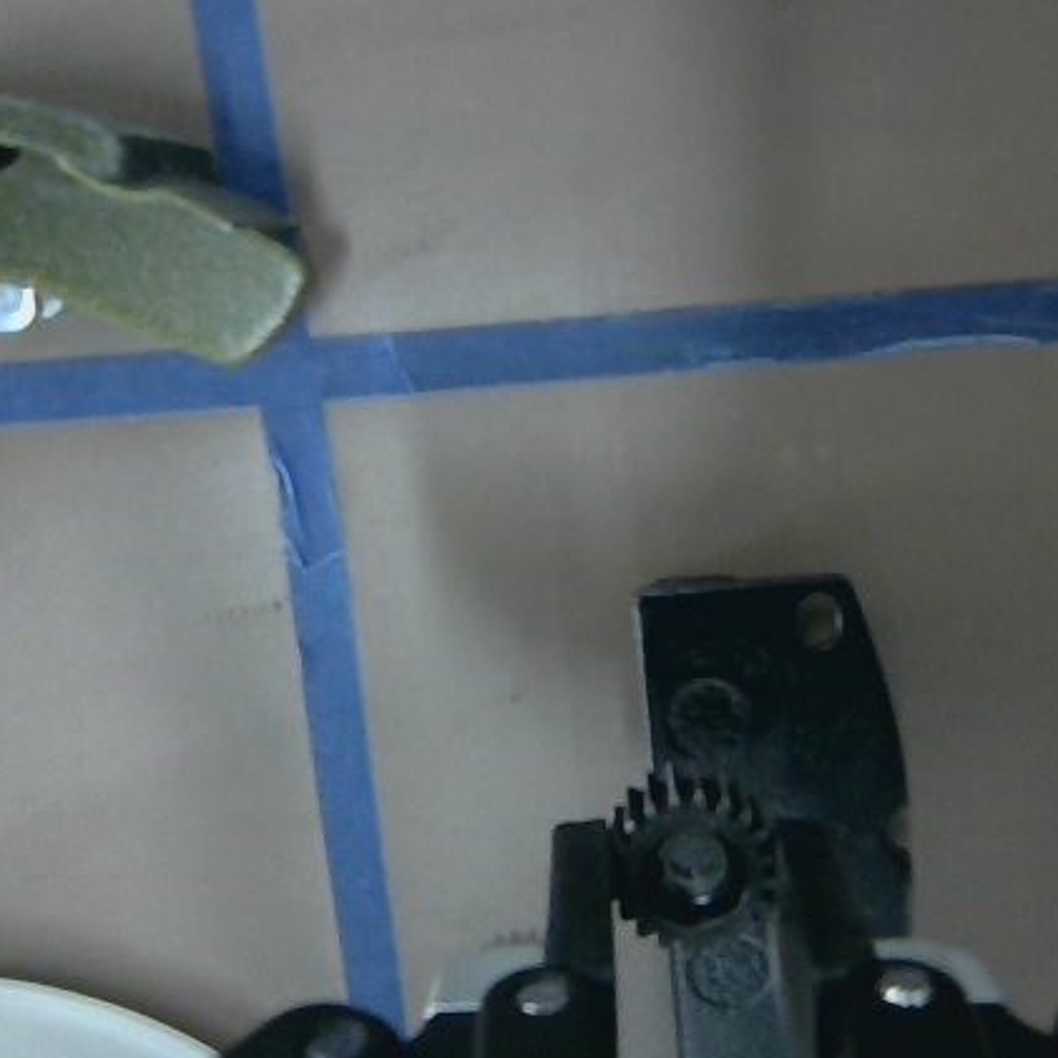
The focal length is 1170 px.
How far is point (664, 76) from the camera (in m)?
0.177
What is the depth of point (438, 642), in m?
0.197
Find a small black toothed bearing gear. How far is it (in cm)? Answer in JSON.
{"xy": [694, 843], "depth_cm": 14.8}
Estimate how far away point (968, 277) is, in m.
0.182
